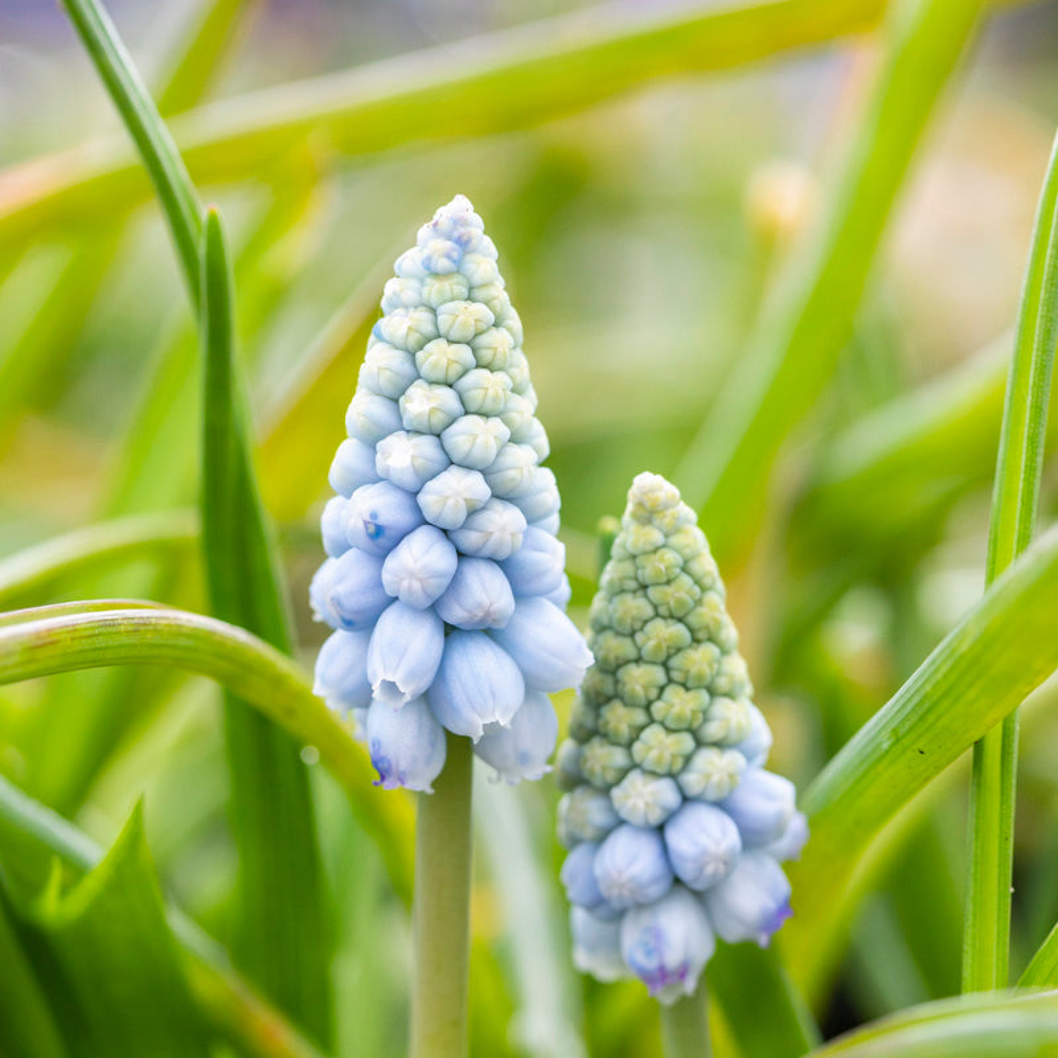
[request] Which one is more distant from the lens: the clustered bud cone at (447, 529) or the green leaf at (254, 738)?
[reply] The green leaf is further away.
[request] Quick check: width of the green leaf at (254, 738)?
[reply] That'd be about 5 mm.
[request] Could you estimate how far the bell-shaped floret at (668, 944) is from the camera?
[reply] The camera is 91 mm from the bell-shaped floret at (668, 944).
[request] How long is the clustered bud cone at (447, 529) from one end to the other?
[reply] 28 mm or so.
